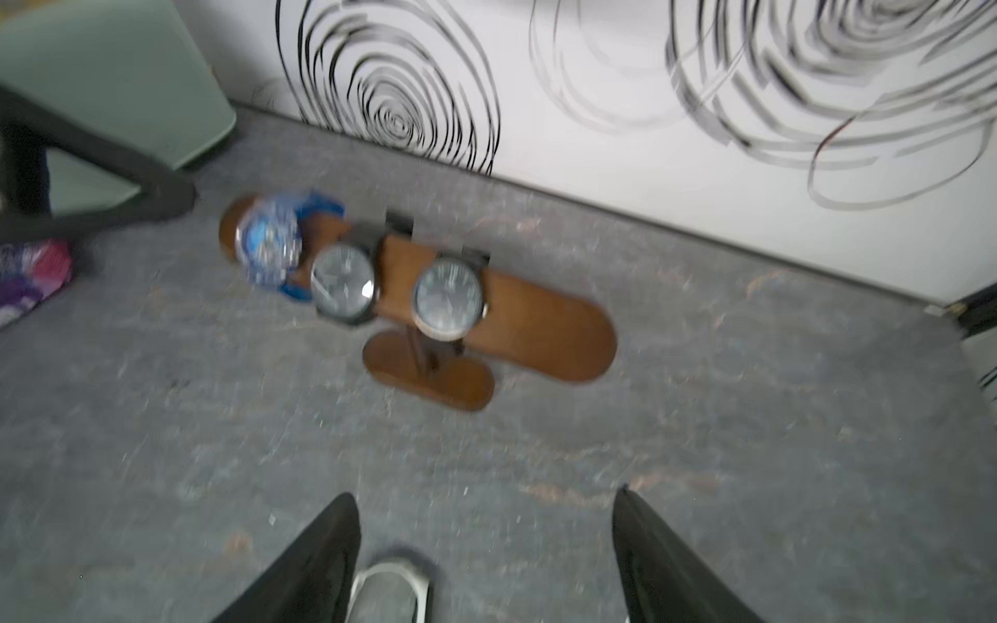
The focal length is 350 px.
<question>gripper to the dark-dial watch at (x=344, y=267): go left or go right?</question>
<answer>Left</answer>
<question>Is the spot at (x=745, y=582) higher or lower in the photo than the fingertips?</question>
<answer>Lower</answer>
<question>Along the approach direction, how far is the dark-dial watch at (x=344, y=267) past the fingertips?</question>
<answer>12.2 cm</answer>
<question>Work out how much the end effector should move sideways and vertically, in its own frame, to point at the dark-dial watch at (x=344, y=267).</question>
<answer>Left 8.2 cm / up 2.0 cm</answer>
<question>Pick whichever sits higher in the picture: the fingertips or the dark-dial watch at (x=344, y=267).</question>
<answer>The dark-dial watch at (x=344, y=267)</answer>
